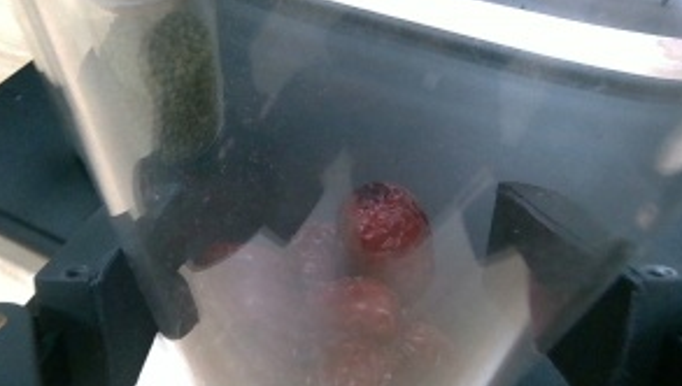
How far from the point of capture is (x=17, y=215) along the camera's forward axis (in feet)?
0.59

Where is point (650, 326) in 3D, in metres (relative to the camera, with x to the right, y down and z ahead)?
(0.042, 0.018, 0.073)

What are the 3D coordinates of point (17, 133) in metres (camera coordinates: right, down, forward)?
(-0.142, -0.026, 0.208)

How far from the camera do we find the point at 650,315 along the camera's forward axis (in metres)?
0.07

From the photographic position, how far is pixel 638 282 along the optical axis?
72 millimetres

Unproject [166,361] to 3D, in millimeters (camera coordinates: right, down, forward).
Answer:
(-58, 56, 163)

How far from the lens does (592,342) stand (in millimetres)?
80

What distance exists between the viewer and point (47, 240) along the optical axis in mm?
171

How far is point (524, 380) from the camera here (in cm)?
16.2

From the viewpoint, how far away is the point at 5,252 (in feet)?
0.60

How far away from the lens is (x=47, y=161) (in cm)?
20.0

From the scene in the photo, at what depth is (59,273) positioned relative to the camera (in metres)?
0.07
